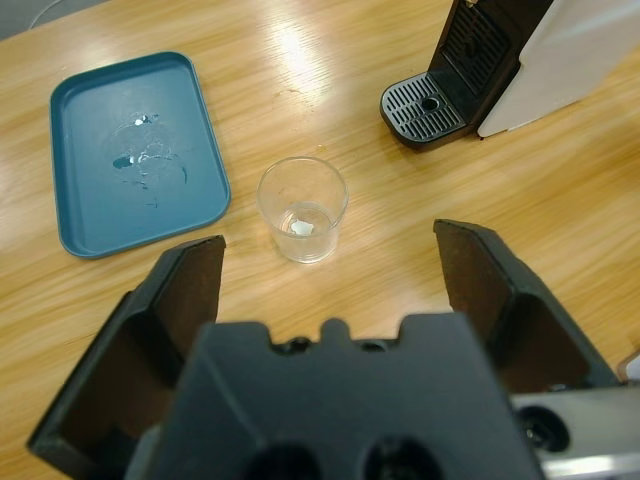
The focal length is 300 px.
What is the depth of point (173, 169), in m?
0.323
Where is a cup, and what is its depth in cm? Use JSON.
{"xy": [303, 195], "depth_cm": 32.2}
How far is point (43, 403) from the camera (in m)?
0.257
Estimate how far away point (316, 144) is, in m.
0.341
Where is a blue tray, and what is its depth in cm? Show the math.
Position in the image: (141, 177)
Edges: (54, 176), (211, 129)
Apparent size = sqrt((211 - 54)**2 + (176 - 129)**2) = 164 px
Actual size ~ 17.1 cm
Depth = focal length * actual size / apparent size = 300 * 17.1 / 164 = 31.3 cm
